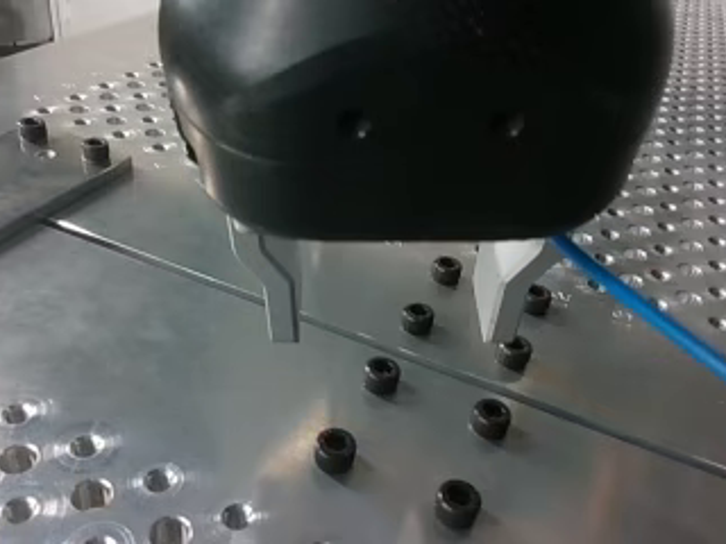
Query: The surface at (302, 332) or the surface at (327, 520): which one is farther away from the camera?
Result: The farther one is the surface at (302, 332).
Query: I'd like the distance from the camera to the surface at (51, 162). A rough figure will do.
Result: 255 mm from the camera.
Query: Which is nearer in depth, the surface at (48, 218) or the surface at (60, 357)?
Result: The surface at (60, 357), I think.
Query: Measure how far the surface at (327, 520) and the surface at (239, 422) are from each other. A rough figure will do.
Result: My estimate is 34 mm.
